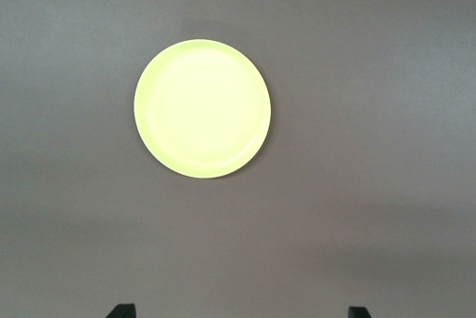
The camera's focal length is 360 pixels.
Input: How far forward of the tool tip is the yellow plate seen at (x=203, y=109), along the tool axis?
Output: Approx. 35.4 cm.
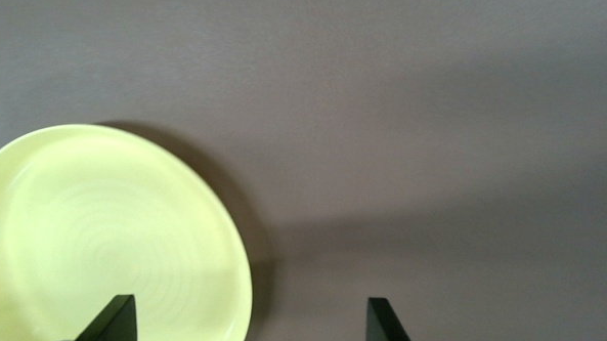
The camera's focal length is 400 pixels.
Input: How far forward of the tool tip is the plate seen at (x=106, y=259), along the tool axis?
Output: Approx. 8.1 cm.
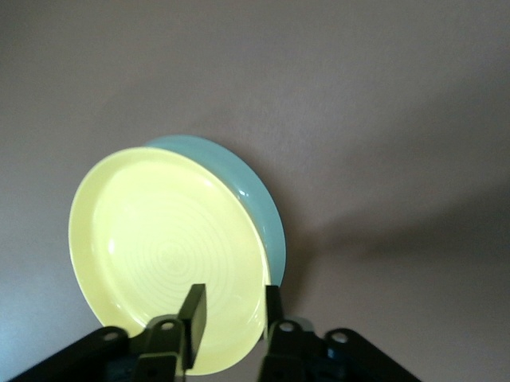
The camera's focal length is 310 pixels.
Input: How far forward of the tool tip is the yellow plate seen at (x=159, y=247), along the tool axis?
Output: Approx. 9.4 cm.
